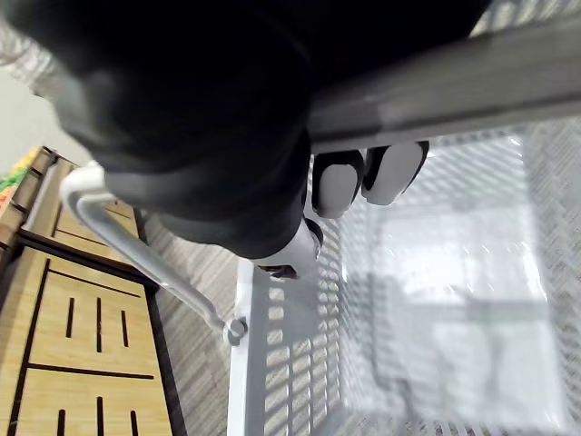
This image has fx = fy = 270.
Prompt: Please identify which of the spot at 516,82 and the spot at 25,371 is nearest the camera.
Response: spot at 516,82

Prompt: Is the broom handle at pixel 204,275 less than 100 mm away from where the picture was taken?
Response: No broom handle visible.

Prompt: Please give distance of the grey handle at pixel 454,90 from the spot at 53,265. Measure in millimeters.
Response: 1332

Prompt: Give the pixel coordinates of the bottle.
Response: Not in frame.

